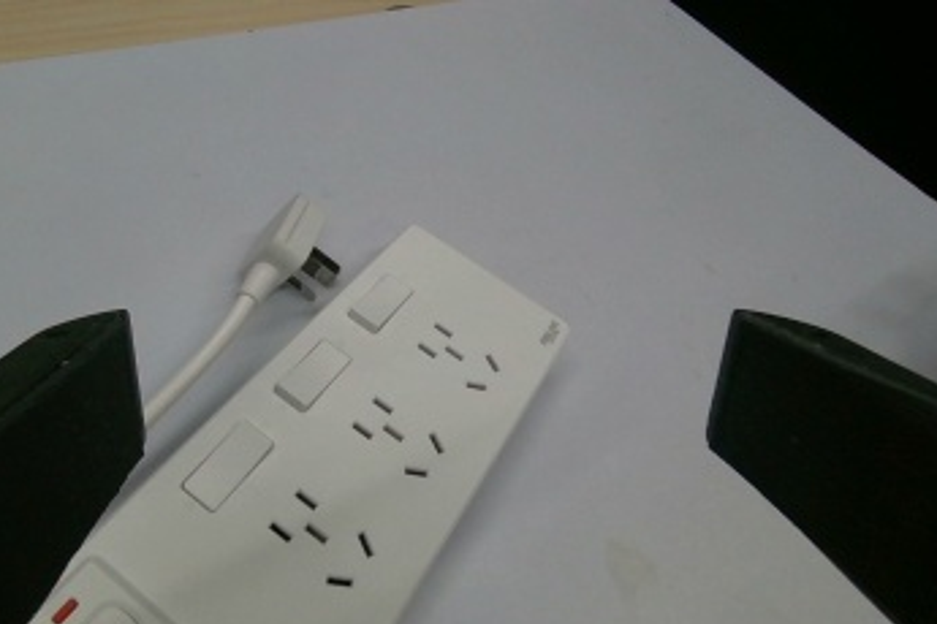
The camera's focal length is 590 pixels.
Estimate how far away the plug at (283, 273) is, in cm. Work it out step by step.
Physical span ≈ 3.7 cm
Endpoints: (261, 299), (320, 232)
Span in the image = √((320 - 261)² + (299 - 232)²) = 89 px
Distance from the camera = focal length · physical span / span in the image = 590 · 3.7 / 89 = 24.5 cm
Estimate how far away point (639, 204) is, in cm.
34.8
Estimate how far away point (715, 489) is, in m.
0.25
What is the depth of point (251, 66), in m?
0.35
